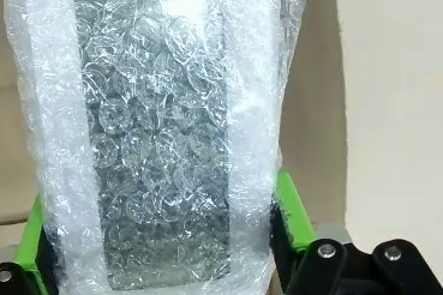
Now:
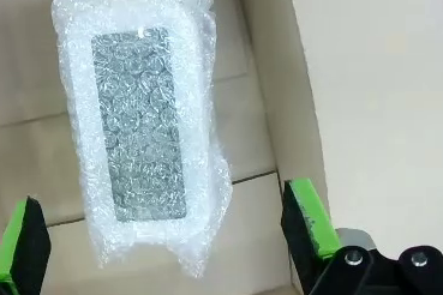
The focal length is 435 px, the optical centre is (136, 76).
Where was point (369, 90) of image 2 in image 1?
[406, 87]
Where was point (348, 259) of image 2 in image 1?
on the gripper
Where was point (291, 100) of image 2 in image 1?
[304, 89]
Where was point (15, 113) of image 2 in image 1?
out of view
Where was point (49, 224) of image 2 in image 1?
out of view
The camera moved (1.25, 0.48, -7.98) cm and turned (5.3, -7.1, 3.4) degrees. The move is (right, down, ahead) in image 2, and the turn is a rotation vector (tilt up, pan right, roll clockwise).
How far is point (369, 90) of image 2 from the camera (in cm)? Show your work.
In image 1: (406, 87)
Lens distortion: too large to triangulate
Estimated depth ≈ 25.7 cm
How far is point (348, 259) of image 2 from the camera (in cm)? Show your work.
In image 1: it moves with the camera, so can't triangulate
Estimated depth ≈ 8.9 cm
